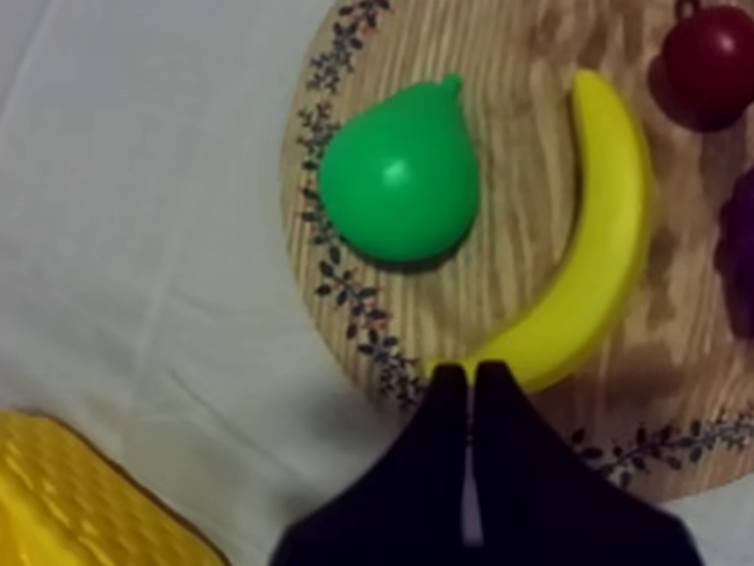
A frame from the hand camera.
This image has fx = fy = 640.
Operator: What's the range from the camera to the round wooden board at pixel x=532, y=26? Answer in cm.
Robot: 30.3 cm
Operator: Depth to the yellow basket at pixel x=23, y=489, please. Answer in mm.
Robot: 229 mm
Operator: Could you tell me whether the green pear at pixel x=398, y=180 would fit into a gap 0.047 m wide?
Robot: Nope
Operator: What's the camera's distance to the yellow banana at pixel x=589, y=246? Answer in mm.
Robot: 260 mm
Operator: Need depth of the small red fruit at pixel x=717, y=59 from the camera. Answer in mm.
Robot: 243 mm
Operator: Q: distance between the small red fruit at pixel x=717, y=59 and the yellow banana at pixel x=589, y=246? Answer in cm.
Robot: 9.8 cm
